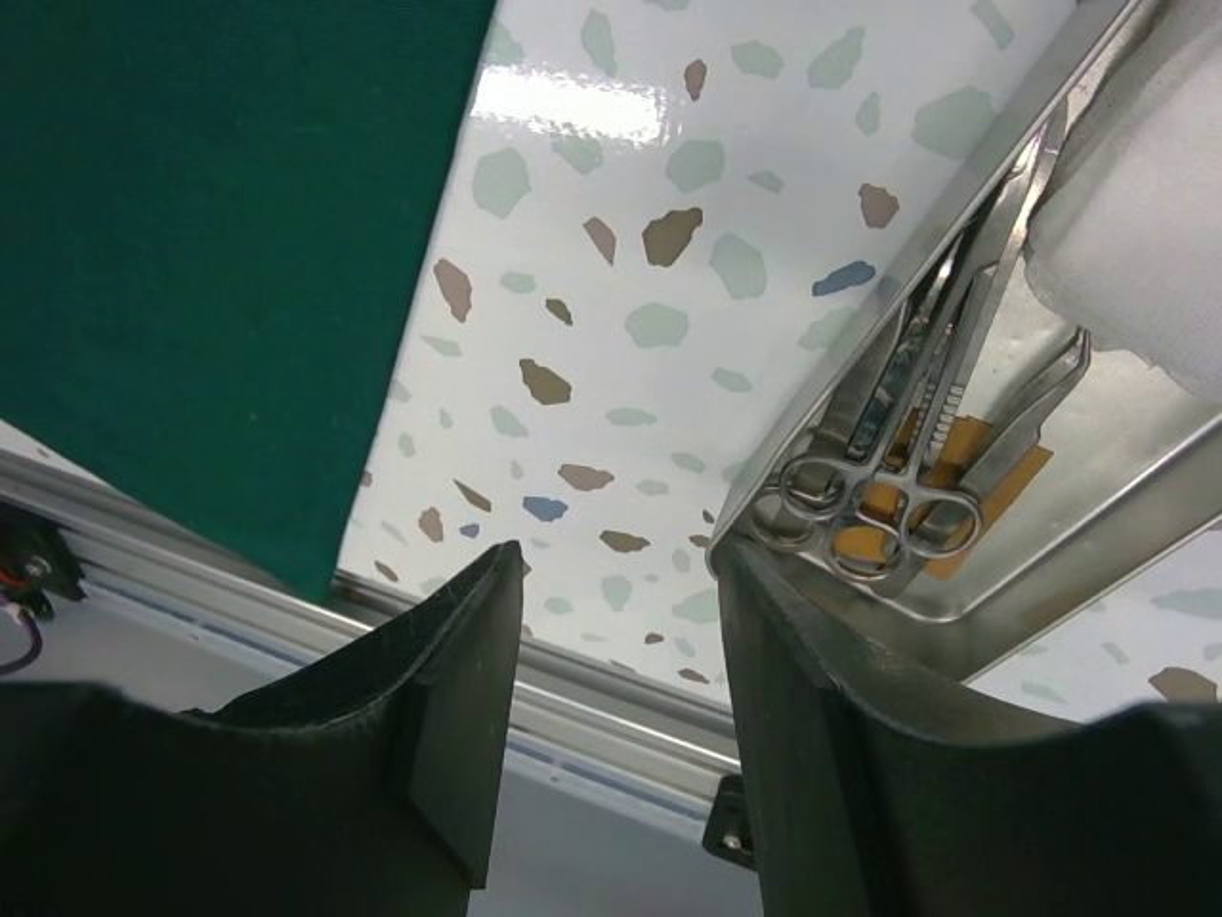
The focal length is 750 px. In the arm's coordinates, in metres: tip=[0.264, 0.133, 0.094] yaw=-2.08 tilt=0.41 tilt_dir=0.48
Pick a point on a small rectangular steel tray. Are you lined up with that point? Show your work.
Small rectangular steel tray: pixel (1127, 488)
Where the gripper would land: (725, 356)
Offset right in the image ≈ 0.110 m
Offset up in the image ≈ -0.017 m
Image right, in the arm's axes = (cos(yaw), sin(yaw)) = (cos(-2.08), sin(-2.08)) = (-0.487, -0.873)
Image up, in the arm's axes = (-sin(yaw), cos(yaw)) = (0.873, -0.487)
Move = offset right × image right + offset up × image up = 0.110 × (-0.487, -0.873) + (-0.017) × (0.873, -0.487) = (-0.068, -0.088) m
New position = tip + move = (0.264, 0.133) + (-0.068, -0.088) = (0.196, 0.045) m
Distance to move = √((-0.068)² + (-0.088)²) = 0.111 m
Lined up (within 0.02 m)? 0.111 ≥ 0.02, so no
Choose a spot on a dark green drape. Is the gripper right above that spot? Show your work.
Dark green drape: pixel (222, 167)
Where the gripper would land: (725, 356)
Offset right in the image ≈ -0.162 m
Offset up in the image ≈ 0.039 m
Image right, in the arm's axes = (cos(yaw), sin(yaw)) = (cos(-2.08), sin(-2.08)) = (-0.487, -0.873)
Image up, in the arm's axes = (-sin(yaw), cos(yaw)) = (0.873, -0.487)
Move = offset right × image right + offset up × image up = -0.162 × (-0.487, -0.873) + 0.039 × (0.873, -0.487) = (0.113, 0.122) m
New position = tip + move = (0.264, 0.133) + (0.113, 0.122) = (0.377, 0.255) m
Distance to move = √(0.113² + 0.122²) = 0.166 m
Lined up (within 0.02 m)? 0.166 ≥ 0.02, so no
